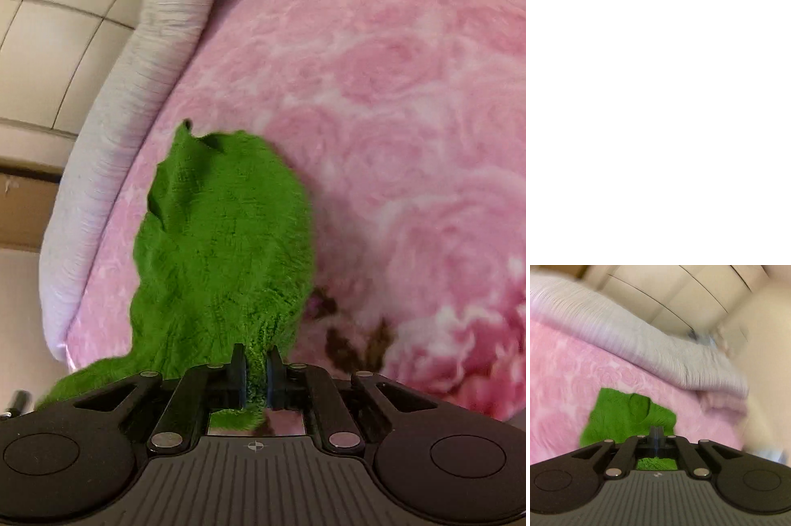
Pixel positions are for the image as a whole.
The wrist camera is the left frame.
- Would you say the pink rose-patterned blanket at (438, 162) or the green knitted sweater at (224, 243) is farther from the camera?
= green knitted sweater
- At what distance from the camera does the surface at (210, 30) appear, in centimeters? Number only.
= 56.4
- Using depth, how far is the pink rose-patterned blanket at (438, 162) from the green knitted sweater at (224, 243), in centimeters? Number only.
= 23.1
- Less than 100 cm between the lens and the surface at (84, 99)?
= Nope.
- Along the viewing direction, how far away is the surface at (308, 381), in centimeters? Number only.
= 8.8
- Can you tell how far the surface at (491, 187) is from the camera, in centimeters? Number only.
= 18.1
